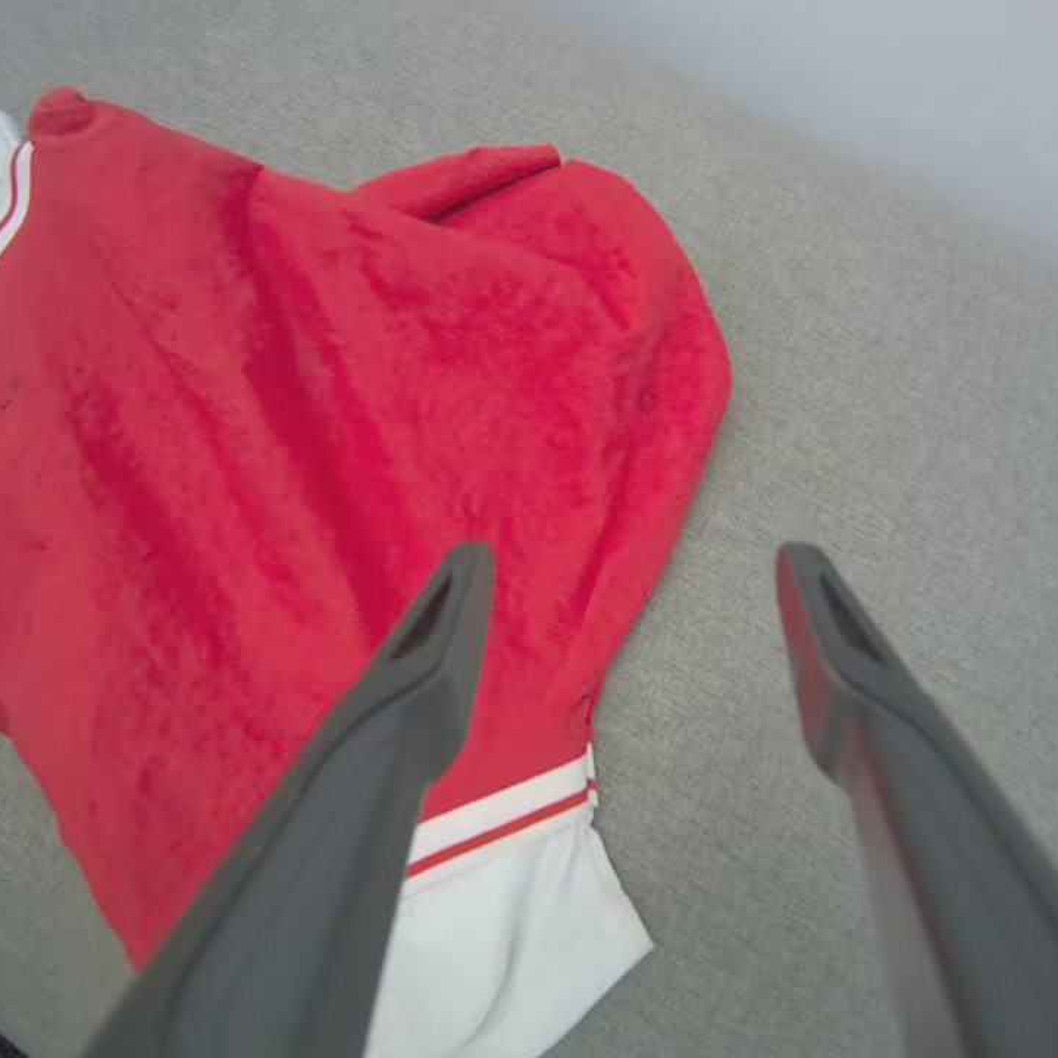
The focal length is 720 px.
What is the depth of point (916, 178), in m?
0.560
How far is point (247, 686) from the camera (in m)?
0.237
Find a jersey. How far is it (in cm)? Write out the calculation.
Pixel: (247, 443)
Endpoints: (133, 961), (229, 151)
Size in pixels = √((229 − 133)² + (961 − 151)²) = 816 px
Actual size ≈ 29.0 cm
Distance = focal length × actual size / size in pixels = 720 × 29.0 / 816 = 25.6 cm
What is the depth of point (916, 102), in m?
0.518
